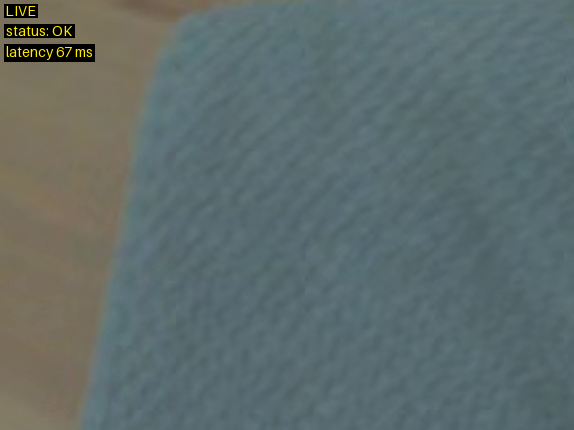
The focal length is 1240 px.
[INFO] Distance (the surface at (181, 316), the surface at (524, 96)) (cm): 8
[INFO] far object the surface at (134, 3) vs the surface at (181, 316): surface at (134, 3)
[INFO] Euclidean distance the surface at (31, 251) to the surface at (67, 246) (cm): 1
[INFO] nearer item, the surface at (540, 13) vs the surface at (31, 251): surface at (540, 13)
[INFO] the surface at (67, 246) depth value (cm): 30
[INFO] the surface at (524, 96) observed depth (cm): 25
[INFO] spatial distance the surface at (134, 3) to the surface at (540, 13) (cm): 10
